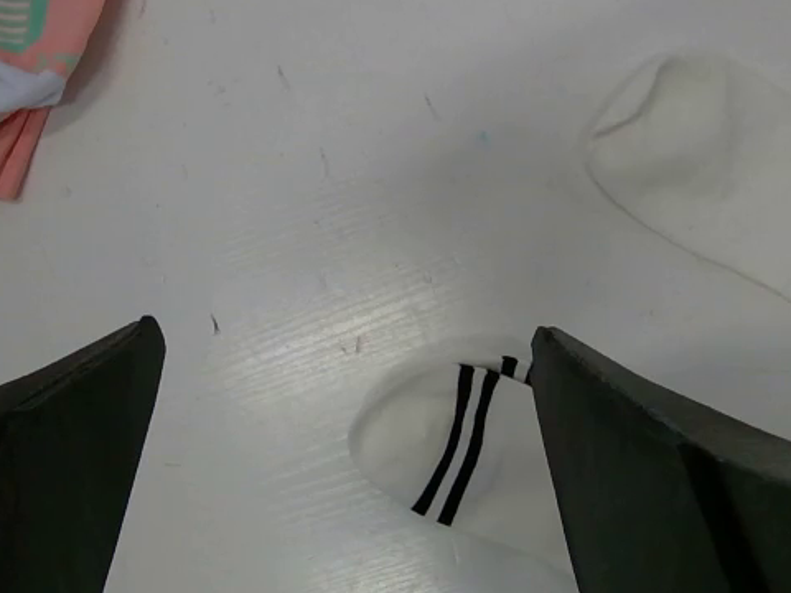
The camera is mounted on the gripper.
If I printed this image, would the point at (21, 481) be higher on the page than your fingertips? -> no
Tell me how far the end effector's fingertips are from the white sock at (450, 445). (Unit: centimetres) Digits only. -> 18.5
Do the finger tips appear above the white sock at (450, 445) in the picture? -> yes
